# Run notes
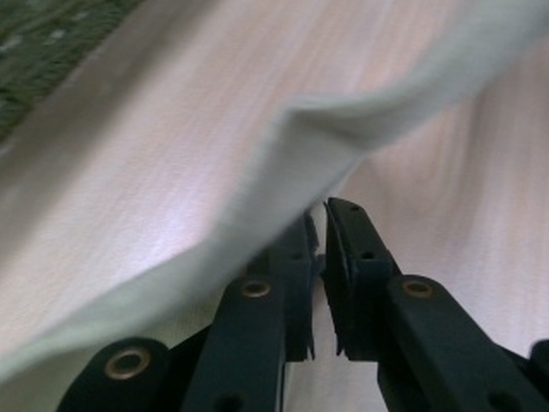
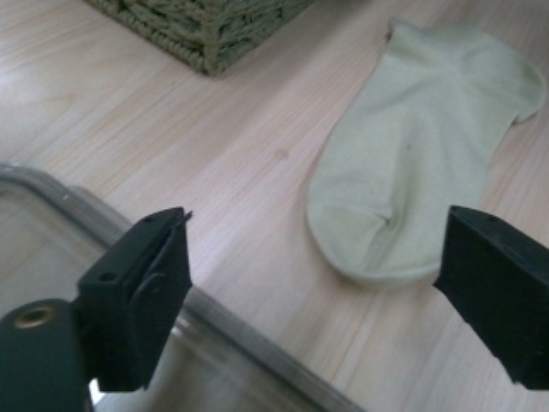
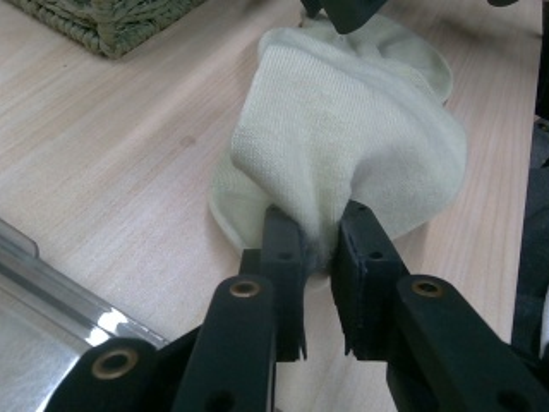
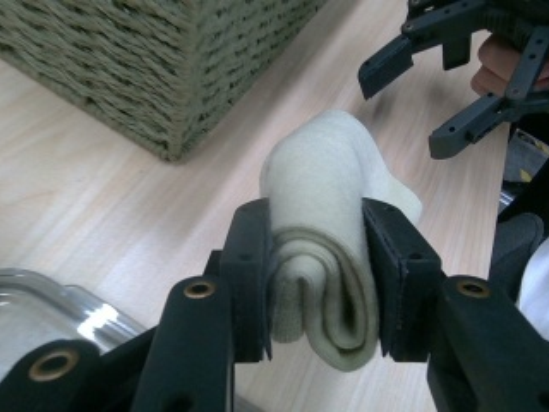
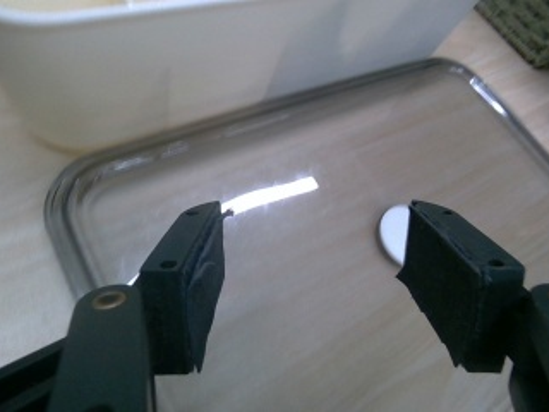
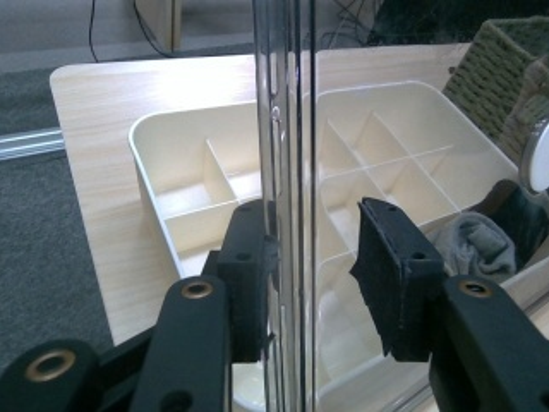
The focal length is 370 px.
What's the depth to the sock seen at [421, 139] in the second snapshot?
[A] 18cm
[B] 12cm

[A]

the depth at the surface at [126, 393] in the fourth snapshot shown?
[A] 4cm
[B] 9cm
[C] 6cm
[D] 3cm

[C]

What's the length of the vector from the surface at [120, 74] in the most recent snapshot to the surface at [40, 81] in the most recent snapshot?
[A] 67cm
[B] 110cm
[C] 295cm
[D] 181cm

[B]

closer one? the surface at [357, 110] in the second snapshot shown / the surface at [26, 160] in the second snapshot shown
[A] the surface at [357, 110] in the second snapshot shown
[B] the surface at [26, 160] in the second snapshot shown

[B]

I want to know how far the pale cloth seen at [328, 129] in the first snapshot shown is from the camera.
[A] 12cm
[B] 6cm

[A]

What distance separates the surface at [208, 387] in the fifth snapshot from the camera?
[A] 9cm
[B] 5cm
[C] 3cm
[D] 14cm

[D]

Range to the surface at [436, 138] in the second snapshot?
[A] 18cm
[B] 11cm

[A]

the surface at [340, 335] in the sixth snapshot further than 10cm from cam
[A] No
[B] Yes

[B]

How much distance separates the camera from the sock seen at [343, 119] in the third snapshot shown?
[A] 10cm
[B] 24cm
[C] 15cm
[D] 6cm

[A]

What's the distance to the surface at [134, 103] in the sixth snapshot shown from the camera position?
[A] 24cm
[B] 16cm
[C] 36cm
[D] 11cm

[C]

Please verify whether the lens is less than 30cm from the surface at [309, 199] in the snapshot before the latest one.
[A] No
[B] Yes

[B]

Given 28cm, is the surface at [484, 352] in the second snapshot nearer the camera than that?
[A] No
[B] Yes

[B]

